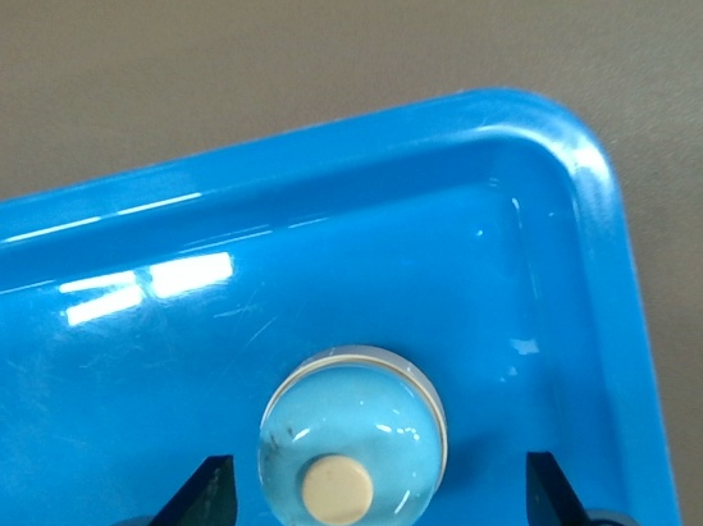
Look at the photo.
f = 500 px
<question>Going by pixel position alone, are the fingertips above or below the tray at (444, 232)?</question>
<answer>below</answer>
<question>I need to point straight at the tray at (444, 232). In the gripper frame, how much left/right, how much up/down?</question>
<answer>right by 22 millimeters; up by 76 millimeters</answer>
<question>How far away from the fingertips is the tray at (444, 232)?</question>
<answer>roughly 81 millimeters</answer>
